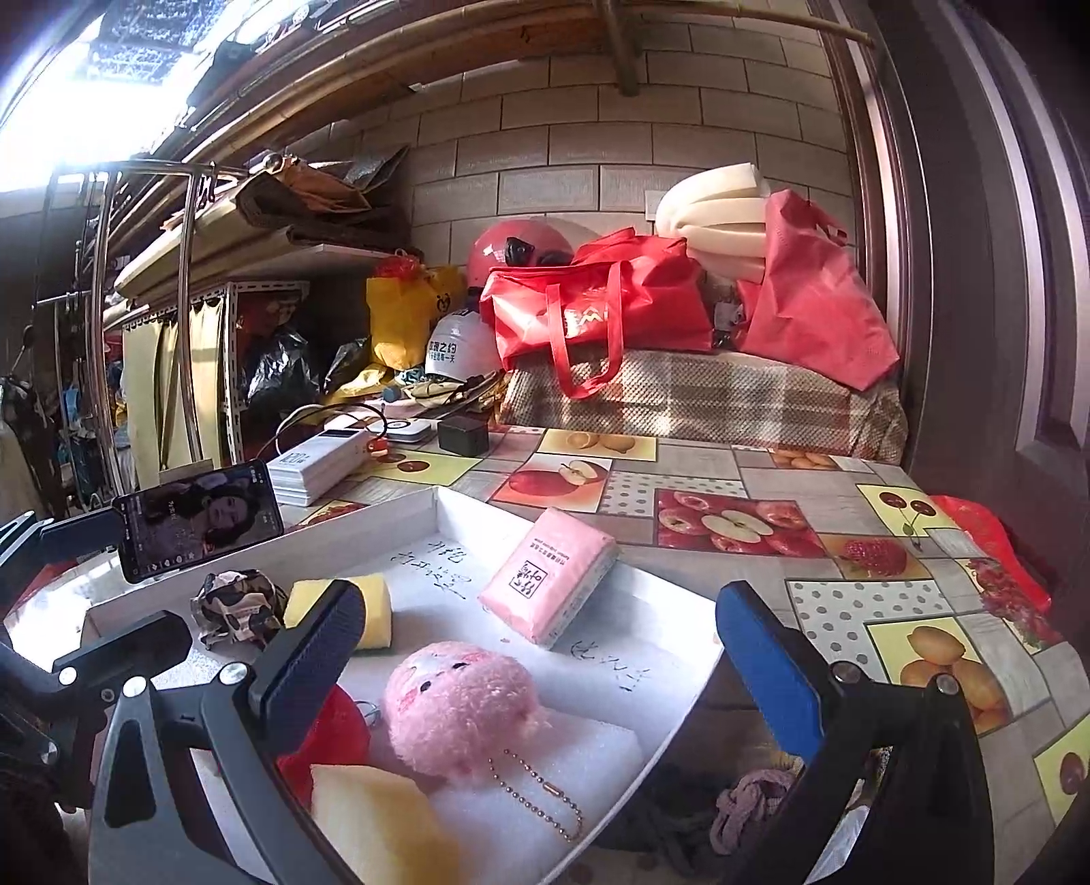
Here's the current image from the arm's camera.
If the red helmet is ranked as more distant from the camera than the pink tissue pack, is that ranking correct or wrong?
Correct

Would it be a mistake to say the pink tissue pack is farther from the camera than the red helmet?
Yes

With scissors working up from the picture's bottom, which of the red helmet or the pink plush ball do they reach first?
The pink plush ball

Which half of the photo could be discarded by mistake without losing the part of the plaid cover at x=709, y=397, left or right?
Left

